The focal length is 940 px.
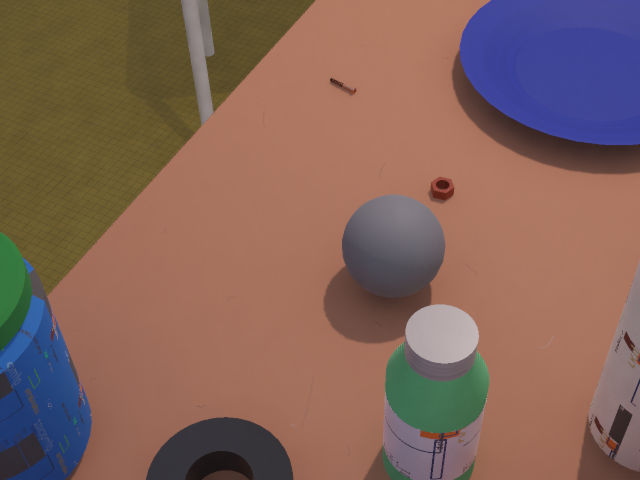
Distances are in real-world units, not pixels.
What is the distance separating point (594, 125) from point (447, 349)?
0.938ft

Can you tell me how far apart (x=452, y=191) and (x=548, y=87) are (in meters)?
0.124

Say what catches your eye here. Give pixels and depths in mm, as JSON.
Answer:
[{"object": "ball", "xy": [393, 246], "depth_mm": 487}]

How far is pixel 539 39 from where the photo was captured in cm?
67.7

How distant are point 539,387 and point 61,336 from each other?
24.1 cm

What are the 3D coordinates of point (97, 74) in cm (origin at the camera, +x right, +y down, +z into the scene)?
(-51.8, -38.5, 217.9)

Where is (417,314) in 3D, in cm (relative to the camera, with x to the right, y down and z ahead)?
(4.1, 3.1, 39.2)

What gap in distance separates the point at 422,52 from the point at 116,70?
64.06 inches

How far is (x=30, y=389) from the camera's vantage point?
0.398 m

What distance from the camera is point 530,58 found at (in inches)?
26.09

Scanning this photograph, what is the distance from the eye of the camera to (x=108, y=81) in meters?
2.160

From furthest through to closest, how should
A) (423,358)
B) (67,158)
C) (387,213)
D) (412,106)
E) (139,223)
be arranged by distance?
1. (67,158)
2. (412,106)
3. (139,223)
4. (387,213)
5. (423,358)

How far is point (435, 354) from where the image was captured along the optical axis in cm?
37.8

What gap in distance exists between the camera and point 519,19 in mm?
682

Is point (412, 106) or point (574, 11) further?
point (574, 11)

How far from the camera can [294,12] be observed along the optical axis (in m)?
2.322

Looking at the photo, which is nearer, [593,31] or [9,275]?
[9,275]

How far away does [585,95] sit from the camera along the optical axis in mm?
634
